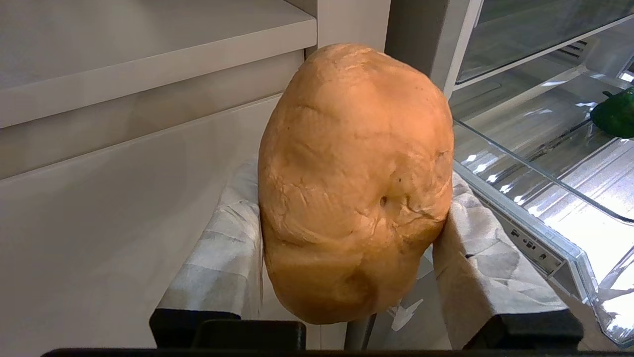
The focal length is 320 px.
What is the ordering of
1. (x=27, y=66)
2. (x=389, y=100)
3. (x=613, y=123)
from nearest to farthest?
1. (x=389, y=100)
2. (x=27, y=66)
3. (x=613, y=123)

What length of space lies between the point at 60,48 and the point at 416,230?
220mm

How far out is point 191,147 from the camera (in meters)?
0.24

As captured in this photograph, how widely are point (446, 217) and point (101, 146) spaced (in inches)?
8.30

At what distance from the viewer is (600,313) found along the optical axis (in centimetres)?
32.7

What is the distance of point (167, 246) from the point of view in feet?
0.89

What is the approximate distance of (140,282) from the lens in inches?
10.82

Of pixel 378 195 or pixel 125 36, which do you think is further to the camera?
pixel 125 36

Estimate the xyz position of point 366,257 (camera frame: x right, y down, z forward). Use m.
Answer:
(0.016, 0.025, 0.108)

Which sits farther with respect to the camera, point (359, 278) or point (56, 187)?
point (56, 187)

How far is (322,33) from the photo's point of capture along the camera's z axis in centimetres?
23.8

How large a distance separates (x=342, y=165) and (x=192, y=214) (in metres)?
0.21

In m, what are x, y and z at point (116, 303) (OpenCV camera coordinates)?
(-0.171, 0.102, 0.272)

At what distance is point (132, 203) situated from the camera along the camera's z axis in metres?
0.23

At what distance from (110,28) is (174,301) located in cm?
19.9

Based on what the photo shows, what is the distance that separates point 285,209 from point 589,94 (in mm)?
724

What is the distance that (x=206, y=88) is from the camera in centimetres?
22.4

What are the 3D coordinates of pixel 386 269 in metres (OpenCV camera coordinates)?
(0.024, 0.030, 0.113)

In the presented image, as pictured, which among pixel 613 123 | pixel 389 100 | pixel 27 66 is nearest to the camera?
pixel 389 100

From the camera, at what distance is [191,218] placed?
0.882ft

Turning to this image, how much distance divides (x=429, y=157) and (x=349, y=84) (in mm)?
34

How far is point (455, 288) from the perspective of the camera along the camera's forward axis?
100 mm

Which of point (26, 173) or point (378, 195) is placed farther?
point (26, 173)
